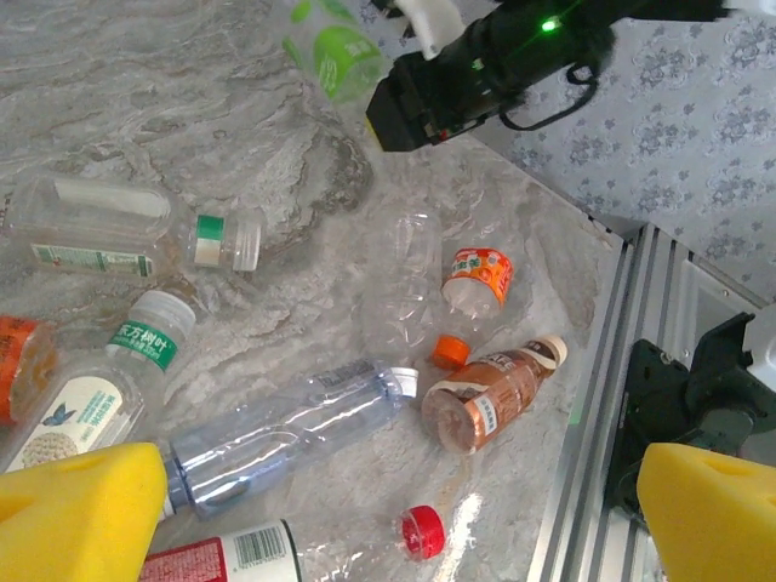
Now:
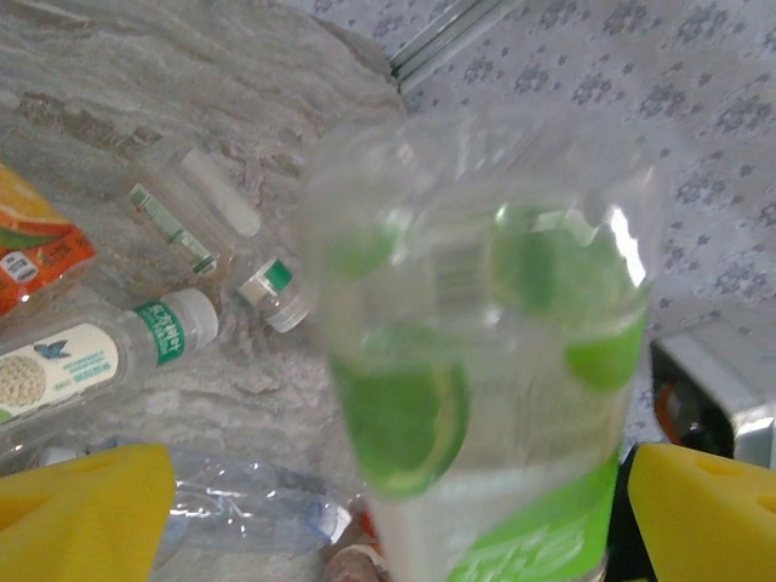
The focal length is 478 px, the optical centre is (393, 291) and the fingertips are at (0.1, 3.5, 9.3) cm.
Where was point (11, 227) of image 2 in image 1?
out of view
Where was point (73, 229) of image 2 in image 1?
[2, 320]
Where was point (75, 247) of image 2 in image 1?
[13, 333]
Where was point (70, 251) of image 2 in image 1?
[11, 338]
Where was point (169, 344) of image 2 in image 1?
[155, 348]
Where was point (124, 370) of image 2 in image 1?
[128, 392]
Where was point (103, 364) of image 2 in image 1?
[107, 399]
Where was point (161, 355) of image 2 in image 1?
[157, 359]
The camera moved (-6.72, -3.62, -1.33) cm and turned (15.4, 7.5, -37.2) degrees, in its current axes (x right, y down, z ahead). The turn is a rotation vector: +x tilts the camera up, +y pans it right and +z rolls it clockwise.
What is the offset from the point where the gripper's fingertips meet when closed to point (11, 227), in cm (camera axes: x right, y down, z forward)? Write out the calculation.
Same point in image 1: out of view, so can't triangulate
Depth by eye ≈ 23.6 cm
Right of the camera ≈ -19.2 cm
Down from the camera ≈ -3.2 cm
Offset = (right, down, depth) - fingertips = (-19.2, -3.2, 23.6) - (0.1, 3.5, 9.3) = (-19.3, -6.7, 14.3) cm
Is that point where the fingertips would close? no
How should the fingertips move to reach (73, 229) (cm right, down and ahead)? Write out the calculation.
Same point in image 1: (2, 320)
Lens distortion: small
Without the rotation = (2, 320) rotated by (-15.4, -7.5, 37.2) degrees = (-72, 160)
Parallax in x = -72 - 73 = -145 px
Pixels from centre = -72 - 393 = -465 px
Depth = (focal length · move right - pixels from centre · move ahead) / parallax = (478 · (-6.72) - (-465) · (-1.33)) / (-145) = (-3212.16 - 618.45) / (-145) = -3830.61 / (-145) = 26.4 cm
Right of the camera ≈ -18.0 cm
Down from the camera ≈ -3.5 cm
Offset = (right, down, depth) - fingertips = (-18.0, -3.5, 26.4) - (0.1, 3.5, 9.3) = (-18.1, -7.0, 17.1) cm
Is that point where the fingertips would close? no
